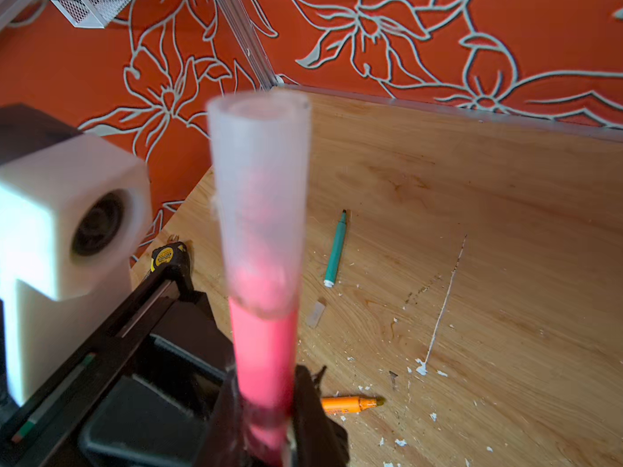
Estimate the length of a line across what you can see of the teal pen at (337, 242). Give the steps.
True size ≈ 12.4 cm
Edges: (328, 287), (345, 210)
Size in the image = √((345 − 328)² + (287 − 210)²) = 79 px
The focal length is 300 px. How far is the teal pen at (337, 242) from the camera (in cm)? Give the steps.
Distance from the camera = focal length × true size ÷ size in the image = 300 × 12.4 ÷ 79 = 47.1 cm
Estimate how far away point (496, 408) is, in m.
0.31
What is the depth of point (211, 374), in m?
0.12
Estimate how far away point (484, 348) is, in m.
0.34
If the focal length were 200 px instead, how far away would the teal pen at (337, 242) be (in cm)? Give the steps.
Distance from the camera = focal length × true size ÷ size in the image = 200 × 12.4 ÷ 79 = 31.4 cm
